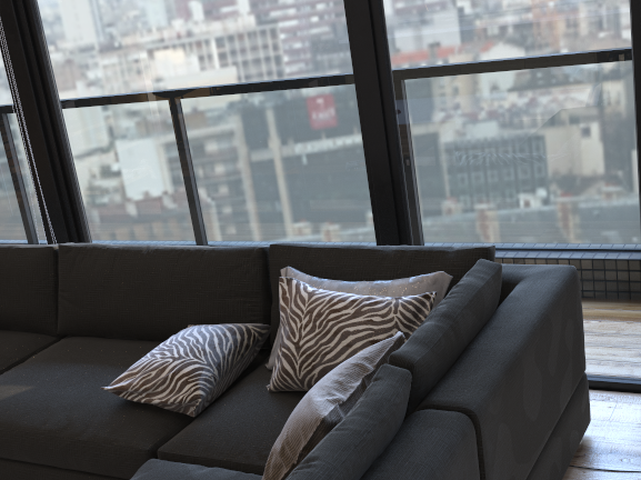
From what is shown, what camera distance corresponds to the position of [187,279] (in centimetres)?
347

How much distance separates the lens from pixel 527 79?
3304 millimetres

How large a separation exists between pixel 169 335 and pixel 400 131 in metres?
1.11

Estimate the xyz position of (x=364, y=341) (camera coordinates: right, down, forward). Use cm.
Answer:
(12, 29, 278)

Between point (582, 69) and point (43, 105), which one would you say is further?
point (43, 105)

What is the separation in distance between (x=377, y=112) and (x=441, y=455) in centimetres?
170

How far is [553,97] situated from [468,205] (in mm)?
490

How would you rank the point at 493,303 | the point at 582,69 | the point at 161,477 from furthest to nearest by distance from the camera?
the point at 582,69, the point at 493,303, the point at 161,477

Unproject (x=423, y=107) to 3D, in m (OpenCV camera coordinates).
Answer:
(0.36, -0.47, 3.50)

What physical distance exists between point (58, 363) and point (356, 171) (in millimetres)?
1297

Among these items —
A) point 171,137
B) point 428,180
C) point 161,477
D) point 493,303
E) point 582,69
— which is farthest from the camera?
point 171,137

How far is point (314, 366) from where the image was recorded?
2.83 m

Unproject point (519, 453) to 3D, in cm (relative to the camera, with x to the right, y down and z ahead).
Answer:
(51, 55, 254)

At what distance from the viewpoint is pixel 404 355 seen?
7.67 feet

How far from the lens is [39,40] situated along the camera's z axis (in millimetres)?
4166

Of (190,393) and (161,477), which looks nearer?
(161,477)

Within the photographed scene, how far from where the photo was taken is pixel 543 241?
3.46m

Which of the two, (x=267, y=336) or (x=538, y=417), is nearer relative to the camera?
(x=538, y=417)

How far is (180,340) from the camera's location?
123 inches

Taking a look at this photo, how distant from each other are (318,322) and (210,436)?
1.48 feet

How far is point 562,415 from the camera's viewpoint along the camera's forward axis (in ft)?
9.65

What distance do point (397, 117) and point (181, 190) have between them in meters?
1.04

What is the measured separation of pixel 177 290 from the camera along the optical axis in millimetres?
3487
